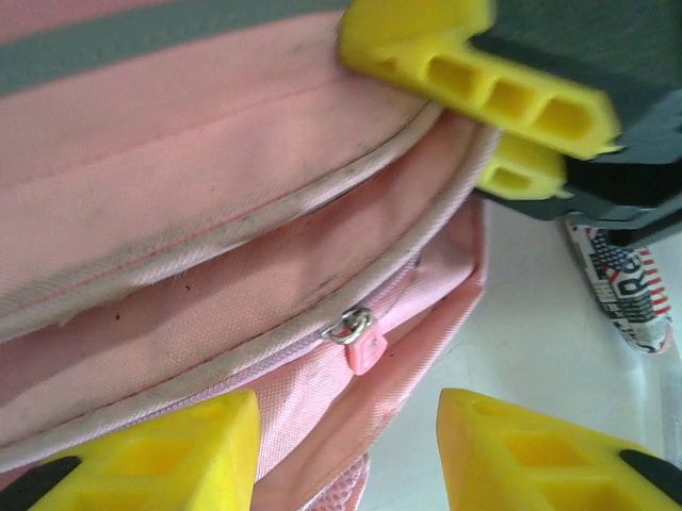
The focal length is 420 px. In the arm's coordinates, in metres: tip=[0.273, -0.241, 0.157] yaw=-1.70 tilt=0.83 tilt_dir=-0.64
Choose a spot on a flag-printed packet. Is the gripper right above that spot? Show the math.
Flag-printed packet: pixel (629, 287)
Spot straight below the gripper: (296, 400)
Offset right in the picture: about 0.299 m
Offset up in the picture: about 0.062 m
Picture right, in the arm's axes = (cos(yaw), sin(yaw)) = (cos(-1.70), sin(-1.70)) = (-0.129, -0.992)
Picture up, in the arm's axes = (-sin(yaw), cos(yaw)) = (0.992, -0.129)
Move = offset right * picture right + offset up * picture up = 0.299 * (-0.129, -0.992) + 0.062 * (0.992, -0.129) = (0.023, -0.305) m
Goal = tip + move = (0.273, -0.241) + (0.023, -0.305) = (0.296, -0.546) m
Distance to move = sqrt(0.023^2 + (-0.305)^2) = 0.306 m
Lined up (within 0.02 m)? 0.306 >= 0.02, so no
